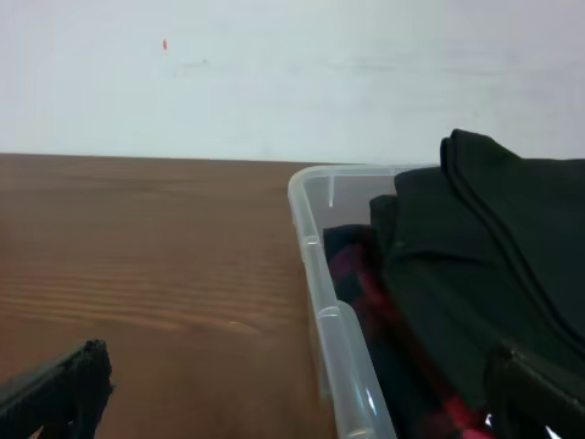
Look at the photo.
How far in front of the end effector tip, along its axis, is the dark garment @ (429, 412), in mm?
around 44 mm

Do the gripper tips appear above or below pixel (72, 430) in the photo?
above

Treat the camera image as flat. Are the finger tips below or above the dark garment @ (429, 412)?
above

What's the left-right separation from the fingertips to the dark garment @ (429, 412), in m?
right 0.060 m

